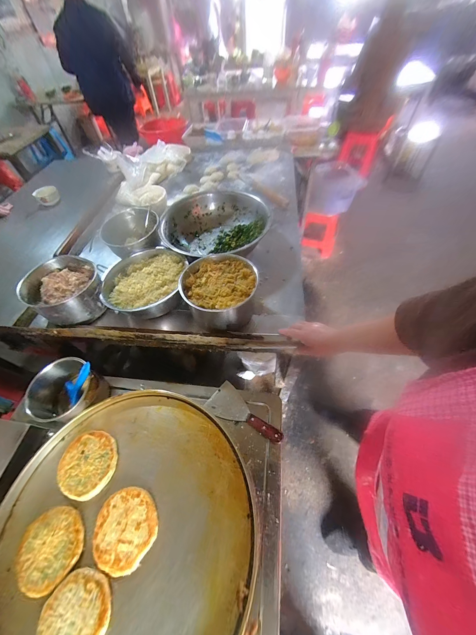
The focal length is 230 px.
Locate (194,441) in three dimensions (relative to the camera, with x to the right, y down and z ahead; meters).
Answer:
(-0.101, 0.289, 0.536)

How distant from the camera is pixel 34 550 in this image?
43.0 centimetres

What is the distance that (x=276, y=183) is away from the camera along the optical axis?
117.5cm

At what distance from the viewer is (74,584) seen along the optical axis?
402 millimetres

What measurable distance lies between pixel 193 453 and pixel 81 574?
0.264m

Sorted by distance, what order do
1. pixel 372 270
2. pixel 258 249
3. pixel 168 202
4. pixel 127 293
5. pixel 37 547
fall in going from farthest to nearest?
pixel 372 270 > pixel 168 202 > pixel 258 249 > pixel 127 293 > pixel 37 547

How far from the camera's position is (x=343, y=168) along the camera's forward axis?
1698 millimetres

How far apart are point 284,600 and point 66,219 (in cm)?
194.7

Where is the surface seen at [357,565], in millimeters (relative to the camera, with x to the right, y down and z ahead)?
(458, 957, 892)

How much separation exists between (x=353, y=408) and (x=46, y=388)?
53.76 inches

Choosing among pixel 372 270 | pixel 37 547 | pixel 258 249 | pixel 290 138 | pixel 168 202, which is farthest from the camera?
pixel 372 270

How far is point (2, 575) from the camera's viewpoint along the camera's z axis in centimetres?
42.2

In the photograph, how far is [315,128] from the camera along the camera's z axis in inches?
56.12

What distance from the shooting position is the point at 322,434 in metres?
1.150

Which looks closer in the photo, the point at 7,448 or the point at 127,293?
the point at 127,293

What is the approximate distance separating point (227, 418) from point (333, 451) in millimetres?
810

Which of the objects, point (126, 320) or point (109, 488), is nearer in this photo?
point (109, 488)

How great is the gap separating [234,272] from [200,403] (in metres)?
0.381

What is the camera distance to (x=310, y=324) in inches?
22.38

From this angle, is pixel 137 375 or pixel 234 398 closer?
pixel 234 398

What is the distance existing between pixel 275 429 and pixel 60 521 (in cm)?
47.9

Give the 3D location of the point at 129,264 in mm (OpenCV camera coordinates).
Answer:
(-359, -175, 759)

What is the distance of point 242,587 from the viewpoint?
15.63 inches
